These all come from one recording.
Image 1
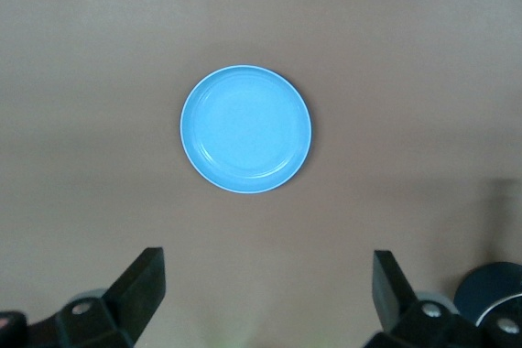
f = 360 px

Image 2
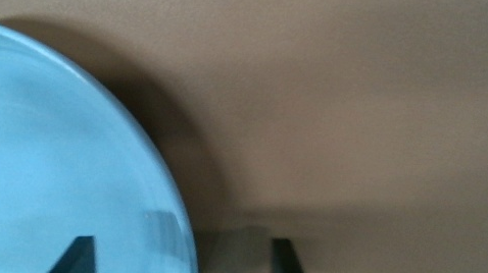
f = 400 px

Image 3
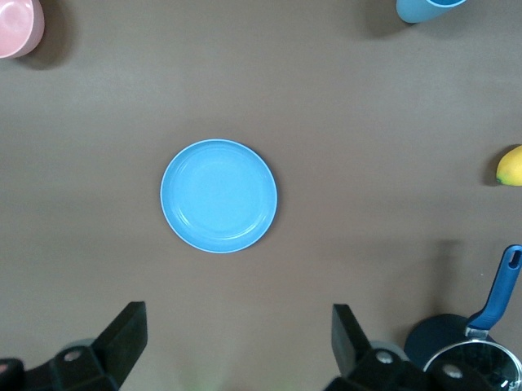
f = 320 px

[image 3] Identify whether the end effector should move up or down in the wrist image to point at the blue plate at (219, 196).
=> In the picture, up.
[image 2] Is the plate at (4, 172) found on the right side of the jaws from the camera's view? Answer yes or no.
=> no
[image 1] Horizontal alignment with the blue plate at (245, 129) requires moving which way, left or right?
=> The answer is left.
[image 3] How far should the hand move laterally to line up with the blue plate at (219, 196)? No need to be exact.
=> Looks like 6 centimetres left.
